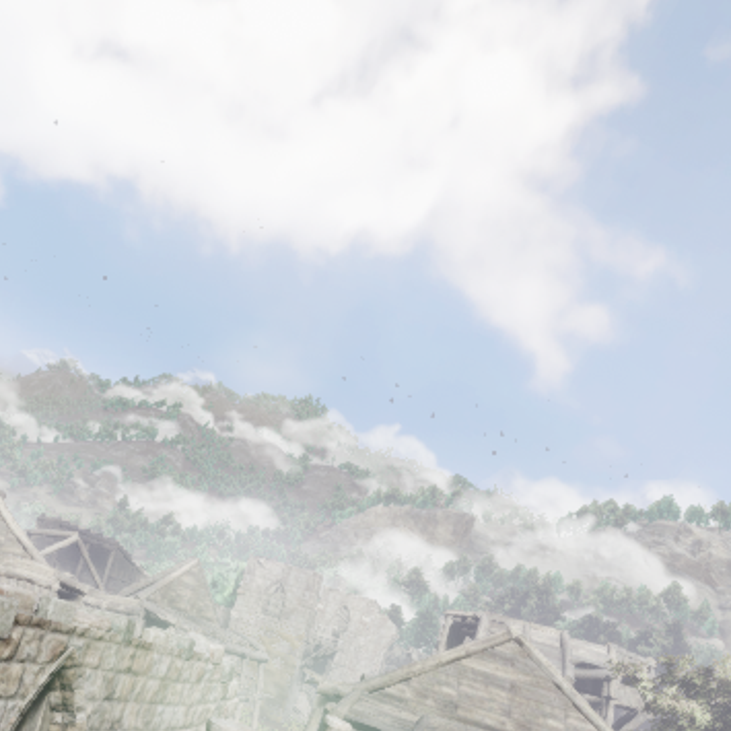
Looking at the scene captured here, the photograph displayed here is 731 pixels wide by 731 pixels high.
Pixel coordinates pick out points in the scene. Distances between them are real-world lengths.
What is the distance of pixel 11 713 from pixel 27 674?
1.46ft

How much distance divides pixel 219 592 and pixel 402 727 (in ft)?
140

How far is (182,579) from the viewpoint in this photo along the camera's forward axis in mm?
33987

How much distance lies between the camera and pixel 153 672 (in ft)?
32.7

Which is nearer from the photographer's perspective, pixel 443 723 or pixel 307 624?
pixel 443 723

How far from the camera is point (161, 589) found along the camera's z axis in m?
32.3

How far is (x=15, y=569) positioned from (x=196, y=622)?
13584 mm

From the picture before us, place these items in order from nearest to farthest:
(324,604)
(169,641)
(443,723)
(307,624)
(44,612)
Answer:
(44,612), (169,641), (443,723), (307,624), (324,604)

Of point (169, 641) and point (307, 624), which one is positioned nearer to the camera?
point (169, 641)

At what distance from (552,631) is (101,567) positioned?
121ft

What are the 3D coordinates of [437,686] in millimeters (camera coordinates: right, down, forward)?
(2142, 10060, 19784)

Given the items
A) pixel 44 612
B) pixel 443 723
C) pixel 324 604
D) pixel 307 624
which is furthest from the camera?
pixel 324 604

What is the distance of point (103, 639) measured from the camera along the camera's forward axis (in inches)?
331

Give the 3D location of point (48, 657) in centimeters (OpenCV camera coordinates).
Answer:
(-389, 363, 722)

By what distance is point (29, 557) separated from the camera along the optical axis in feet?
81.1

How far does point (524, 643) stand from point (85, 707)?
15074 mm

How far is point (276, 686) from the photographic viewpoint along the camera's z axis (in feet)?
152

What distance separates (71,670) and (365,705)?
44.9ft

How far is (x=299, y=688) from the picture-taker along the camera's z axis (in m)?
50.3

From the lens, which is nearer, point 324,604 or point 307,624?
point 307,624

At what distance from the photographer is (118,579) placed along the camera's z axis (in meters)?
53.8

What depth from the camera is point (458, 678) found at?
1979 centimetres

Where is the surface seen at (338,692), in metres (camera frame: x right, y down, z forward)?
(-1.06, 12.62, 23.80)
